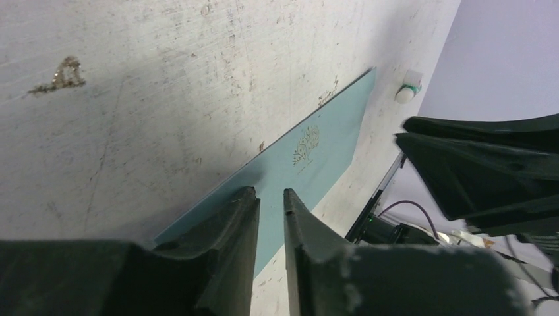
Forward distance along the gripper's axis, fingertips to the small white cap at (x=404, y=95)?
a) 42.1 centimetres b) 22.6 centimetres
b

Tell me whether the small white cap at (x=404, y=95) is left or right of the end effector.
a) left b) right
b

